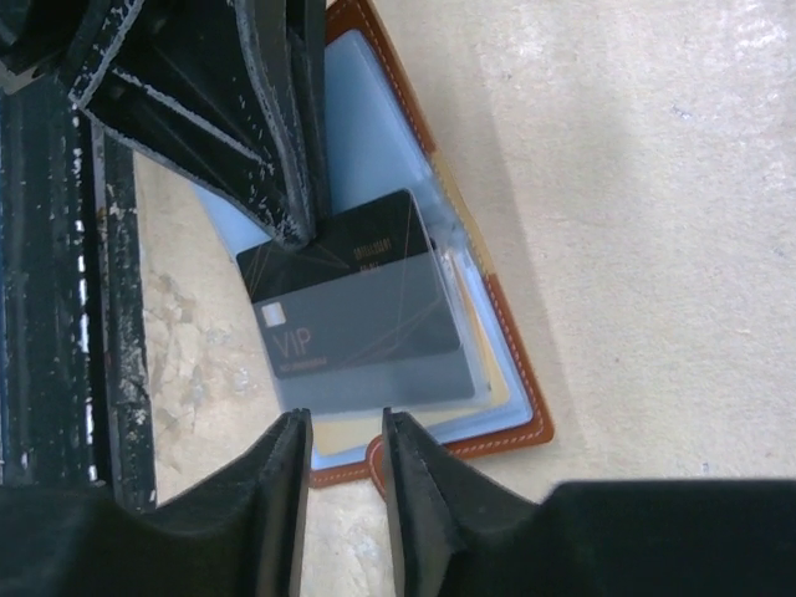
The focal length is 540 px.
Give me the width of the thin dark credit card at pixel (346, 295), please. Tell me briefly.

Somewhere near 2.0 inches.

